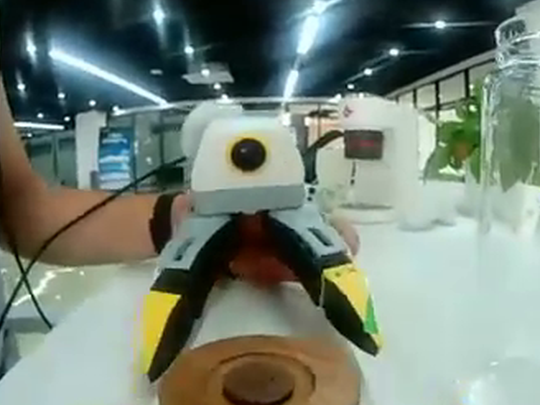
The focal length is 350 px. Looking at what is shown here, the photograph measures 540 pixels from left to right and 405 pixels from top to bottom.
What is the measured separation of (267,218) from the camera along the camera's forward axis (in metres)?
0.24

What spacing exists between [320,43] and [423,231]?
15.229ft

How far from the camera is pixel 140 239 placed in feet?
1.08

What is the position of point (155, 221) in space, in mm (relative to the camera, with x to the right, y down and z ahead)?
(-111, 16, 328)

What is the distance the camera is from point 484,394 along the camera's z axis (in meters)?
0.13

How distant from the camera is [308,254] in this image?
0.656 feet

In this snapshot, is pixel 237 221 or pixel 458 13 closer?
pixel 237 221

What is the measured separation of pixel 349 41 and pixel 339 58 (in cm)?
57.0

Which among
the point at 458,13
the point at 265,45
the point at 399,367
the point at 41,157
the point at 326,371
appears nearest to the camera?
the point at 326,371

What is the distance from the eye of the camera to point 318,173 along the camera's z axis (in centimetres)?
68.7

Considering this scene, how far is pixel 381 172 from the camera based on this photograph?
1.925 feet

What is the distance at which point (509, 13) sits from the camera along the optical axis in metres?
2.79

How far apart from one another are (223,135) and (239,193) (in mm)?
39

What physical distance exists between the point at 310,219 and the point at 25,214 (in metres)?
0.33

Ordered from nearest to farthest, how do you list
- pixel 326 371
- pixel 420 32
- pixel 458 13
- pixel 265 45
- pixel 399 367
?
1. pixel 326 371
2. pixel 399 367
3. pixel 458 13
4. pixel 420 32
5. pixel 265 45

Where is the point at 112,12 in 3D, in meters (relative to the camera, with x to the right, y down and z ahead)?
(-1.719, -2.164, 3.167)

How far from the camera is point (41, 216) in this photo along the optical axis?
0.34 m

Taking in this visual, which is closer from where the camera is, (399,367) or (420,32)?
(399,367)

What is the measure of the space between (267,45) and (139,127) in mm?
2654

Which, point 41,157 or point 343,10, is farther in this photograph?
point 41,157

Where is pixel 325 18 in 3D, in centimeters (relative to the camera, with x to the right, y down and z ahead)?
(63.6, -225.8, 379.3)

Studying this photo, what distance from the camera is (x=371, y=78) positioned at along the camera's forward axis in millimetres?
5678

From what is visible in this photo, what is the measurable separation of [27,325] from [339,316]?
0.42 metres
